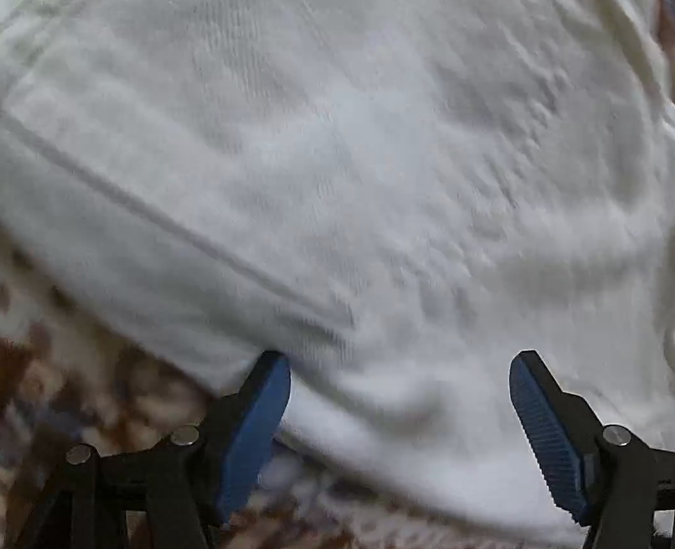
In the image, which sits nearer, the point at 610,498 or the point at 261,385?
the point at 610,498

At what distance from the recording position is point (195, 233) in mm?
96

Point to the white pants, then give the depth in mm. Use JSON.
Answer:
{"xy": [331, 123], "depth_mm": 109}

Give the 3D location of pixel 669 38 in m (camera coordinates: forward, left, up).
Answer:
(0.129, -0.176, 0.129)

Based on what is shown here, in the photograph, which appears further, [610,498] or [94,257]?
[94,257]

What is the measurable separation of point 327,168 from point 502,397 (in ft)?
0.394

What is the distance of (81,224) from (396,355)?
10.7 centimetres

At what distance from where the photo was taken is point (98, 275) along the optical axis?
0.305 ft

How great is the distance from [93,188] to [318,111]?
6.5 cm

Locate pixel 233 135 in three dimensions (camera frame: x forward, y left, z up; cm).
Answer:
(10.0, 2.9, 3.7)

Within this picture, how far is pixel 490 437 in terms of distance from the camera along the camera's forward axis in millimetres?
156

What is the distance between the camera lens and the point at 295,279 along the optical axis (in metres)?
0.112

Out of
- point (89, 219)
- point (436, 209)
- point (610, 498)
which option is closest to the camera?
point (610, 498)

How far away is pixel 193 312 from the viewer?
10.8 cm

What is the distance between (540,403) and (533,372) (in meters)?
0.012

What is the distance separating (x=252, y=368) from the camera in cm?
11.0

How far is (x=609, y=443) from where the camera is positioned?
65 millimetres

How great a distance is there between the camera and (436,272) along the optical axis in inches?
5.32
